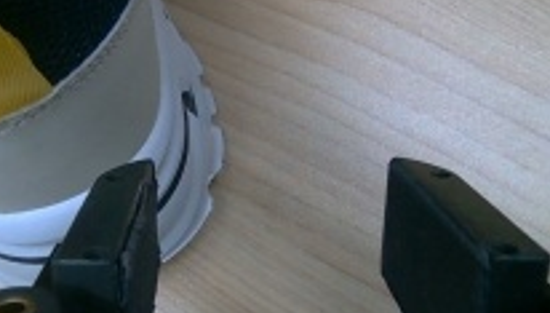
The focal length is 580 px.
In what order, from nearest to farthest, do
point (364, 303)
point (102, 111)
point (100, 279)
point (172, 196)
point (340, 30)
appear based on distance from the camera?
point (100, 279), point (102, 111), point (172, 196), point (364, 303), point (340, 30)

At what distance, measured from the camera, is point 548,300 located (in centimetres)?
7.4

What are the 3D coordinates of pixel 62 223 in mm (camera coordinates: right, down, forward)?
(-42, 13, 112)

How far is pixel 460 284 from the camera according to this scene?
0.261 feet

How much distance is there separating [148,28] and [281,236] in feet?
0.242

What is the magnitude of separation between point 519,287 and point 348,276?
9.8 cm

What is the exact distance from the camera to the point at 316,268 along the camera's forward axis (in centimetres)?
17.0

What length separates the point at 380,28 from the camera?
190mm

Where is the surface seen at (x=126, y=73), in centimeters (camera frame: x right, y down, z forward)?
(-3.1, -1.7, 11.9)

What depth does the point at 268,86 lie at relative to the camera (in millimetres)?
184

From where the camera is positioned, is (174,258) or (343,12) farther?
(343,12)

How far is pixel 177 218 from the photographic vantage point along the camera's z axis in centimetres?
15.1

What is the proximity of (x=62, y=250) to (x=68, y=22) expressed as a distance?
4.3 cm

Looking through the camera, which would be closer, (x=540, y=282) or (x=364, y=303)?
(x=540, y=282)

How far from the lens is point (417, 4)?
192 mm

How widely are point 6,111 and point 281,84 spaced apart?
102mm

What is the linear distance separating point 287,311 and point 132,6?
0.313ft

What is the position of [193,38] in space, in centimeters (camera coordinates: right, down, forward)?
(-2.7, -3.8, 18.7)

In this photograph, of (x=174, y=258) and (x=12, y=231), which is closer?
(x=12, y=231)

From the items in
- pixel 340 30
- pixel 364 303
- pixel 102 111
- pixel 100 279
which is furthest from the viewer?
pixel 340 30

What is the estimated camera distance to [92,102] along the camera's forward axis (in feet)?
0.363

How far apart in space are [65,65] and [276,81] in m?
0.091

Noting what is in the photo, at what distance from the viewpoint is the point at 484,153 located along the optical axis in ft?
0.592
